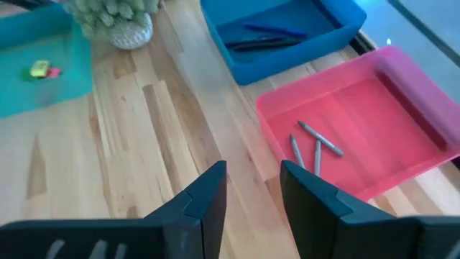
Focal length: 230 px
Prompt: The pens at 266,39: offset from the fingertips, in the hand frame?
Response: The fingertips need to go 2.0 inches right, 2.4 inches up and 15.7 inches forward.

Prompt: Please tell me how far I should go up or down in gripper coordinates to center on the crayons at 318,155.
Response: For the arm to point straight at the crayons at 318,155, its up/down shift in the gripper's own frame is 4.1 inches down.

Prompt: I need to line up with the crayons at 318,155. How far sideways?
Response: Should be 4.6 inches right.

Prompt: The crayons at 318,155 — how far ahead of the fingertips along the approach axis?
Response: Approximately 8.9 inches.

